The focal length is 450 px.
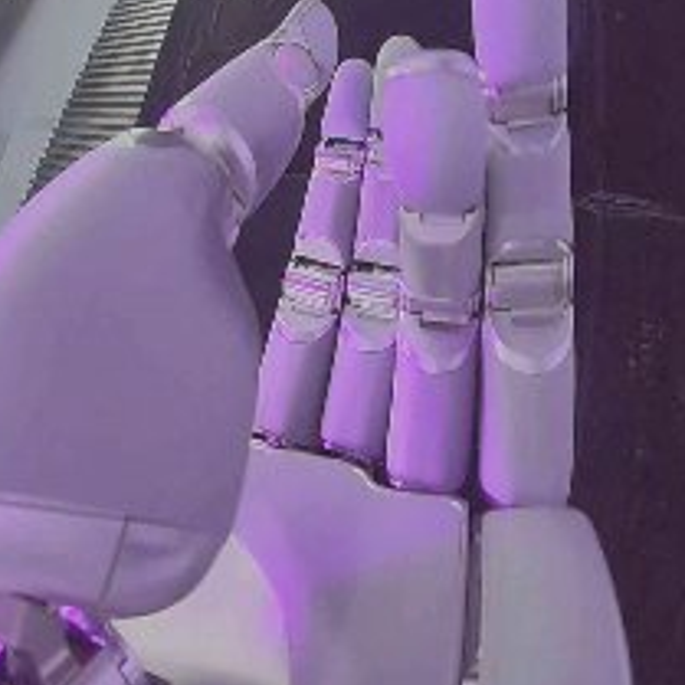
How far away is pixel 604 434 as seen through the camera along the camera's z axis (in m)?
0.67

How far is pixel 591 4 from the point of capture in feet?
2.37

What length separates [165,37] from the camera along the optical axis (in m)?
1.01

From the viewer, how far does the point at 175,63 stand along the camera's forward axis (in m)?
0.97

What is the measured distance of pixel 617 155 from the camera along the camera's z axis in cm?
69.8

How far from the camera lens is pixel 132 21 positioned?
42.29 inches

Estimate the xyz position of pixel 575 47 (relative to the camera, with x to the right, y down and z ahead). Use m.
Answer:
(0.469, -0.408, 0.724)

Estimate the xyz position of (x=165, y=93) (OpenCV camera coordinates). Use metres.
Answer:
(-0.433, -0.489, 0.958)

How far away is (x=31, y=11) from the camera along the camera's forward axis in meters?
1.25

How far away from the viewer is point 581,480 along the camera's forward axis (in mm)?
661

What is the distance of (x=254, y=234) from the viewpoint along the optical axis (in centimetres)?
80.8

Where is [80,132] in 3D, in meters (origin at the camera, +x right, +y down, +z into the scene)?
(-0.728, -0.449, 1.022)
